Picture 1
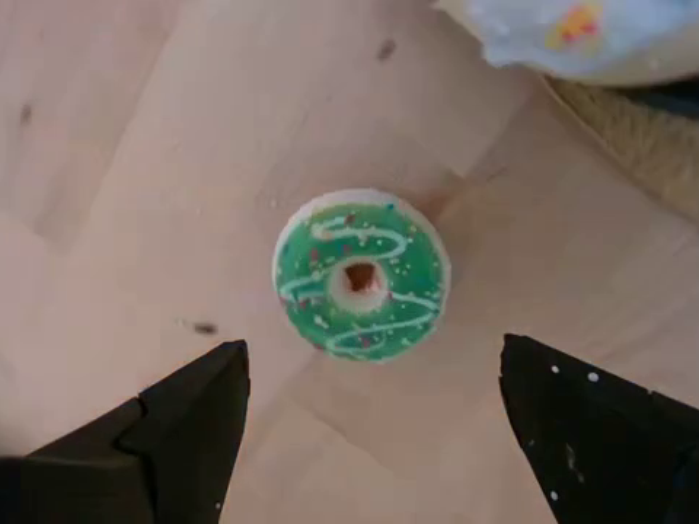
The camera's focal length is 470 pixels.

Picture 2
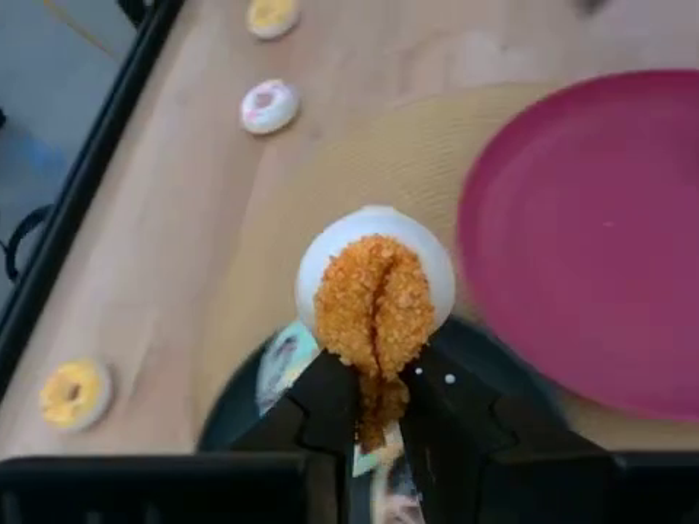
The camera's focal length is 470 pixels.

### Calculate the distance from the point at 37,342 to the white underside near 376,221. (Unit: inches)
about 14.3 in

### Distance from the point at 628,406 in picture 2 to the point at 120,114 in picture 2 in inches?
about 17.9 in

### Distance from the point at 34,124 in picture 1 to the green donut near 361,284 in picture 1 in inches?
about 4.6 in

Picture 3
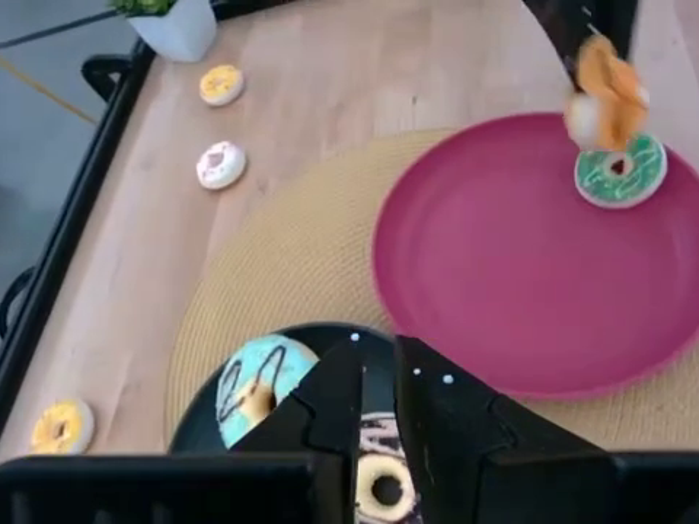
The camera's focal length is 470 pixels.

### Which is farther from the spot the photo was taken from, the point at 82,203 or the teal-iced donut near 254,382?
the point at 82,203

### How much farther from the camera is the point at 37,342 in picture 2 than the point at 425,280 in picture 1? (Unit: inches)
9.0 in

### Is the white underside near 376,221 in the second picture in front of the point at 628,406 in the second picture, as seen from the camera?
yes

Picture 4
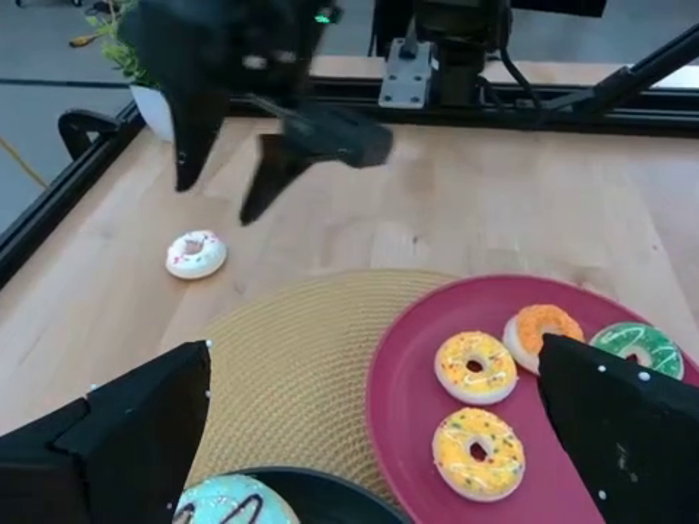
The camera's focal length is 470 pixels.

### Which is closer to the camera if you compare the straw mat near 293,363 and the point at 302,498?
the point at 302,498

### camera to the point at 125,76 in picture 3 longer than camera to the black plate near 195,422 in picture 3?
yes

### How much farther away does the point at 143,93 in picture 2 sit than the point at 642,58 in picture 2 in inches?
about 5.3 in

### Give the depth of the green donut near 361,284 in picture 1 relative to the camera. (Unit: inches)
about 5.2 in

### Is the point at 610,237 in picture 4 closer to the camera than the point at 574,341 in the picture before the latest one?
no

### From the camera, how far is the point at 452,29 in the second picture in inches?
about 14.8 in

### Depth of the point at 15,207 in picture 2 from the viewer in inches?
about 72.3 in

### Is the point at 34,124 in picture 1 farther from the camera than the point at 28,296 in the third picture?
no

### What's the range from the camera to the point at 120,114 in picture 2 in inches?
about 17.1 in

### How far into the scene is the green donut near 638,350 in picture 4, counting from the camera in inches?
about 11.4 in

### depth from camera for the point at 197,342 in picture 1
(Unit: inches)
about 6.3 in

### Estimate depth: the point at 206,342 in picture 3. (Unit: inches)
about 14.1 in

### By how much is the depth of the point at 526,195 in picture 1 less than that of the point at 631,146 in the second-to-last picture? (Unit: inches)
6.3 in

